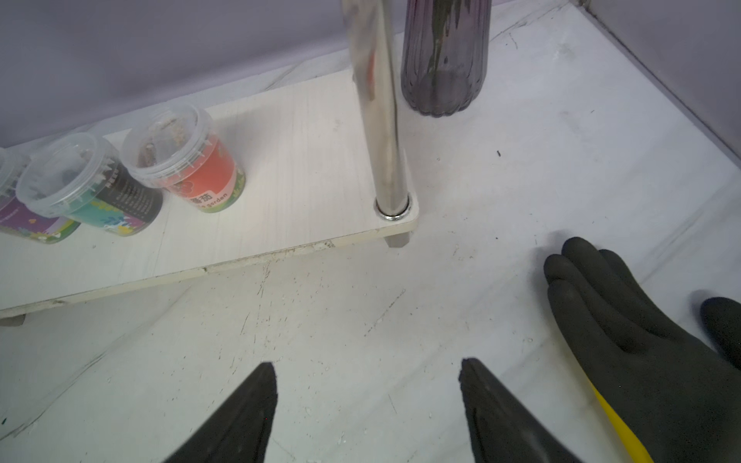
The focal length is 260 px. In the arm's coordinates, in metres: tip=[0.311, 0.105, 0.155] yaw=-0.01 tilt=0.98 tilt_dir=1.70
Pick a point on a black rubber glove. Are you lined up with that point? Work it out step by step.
Black rubber glove: pixel (641, 344)
Where the gripper would land if it went straight down: (401, 377)
Gap right in the image ≈ 0.165 m
Gap up in the image ≈ 0.020 m
Image right, in the arm's axes = (cos(yaw), sin(yaw)) = (cos(-0.01), sin(-0.01)) = (1.000, -0.010)
Image up, in the arm's axes = (-sin(yaw), cos(yaw)) = (0.010, 1.000)
Move = gap right * image right + gap up * image up = 0.165 * (1.000, -0.010) + 0.020 * (0.010, 1.000) = (0.165, 0.018) m
Target = tip + move = (0.311, 0.105) + (0.165, 0.018) = (0.476, 0.123) m
Distance to move = sqrt(0.165^2 + 0.018^2) = 0.166 m
Lined up (within 0.02 m)? 0.166 >= 0.02, so no
